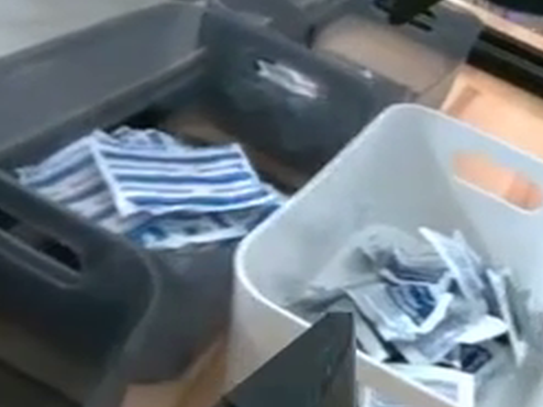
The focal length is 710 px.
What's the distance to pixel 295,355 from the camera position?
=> 9.0 cm
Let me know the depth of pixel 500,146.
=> 39.1 cm
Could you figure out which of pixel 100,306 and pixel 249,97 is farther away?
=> Pixel 249,97
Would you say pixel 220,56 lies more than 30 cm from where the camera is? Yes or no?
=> Yes
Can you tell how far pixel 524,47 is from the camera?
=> 70.5 cm
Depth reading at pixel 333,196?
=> 35.1 cm
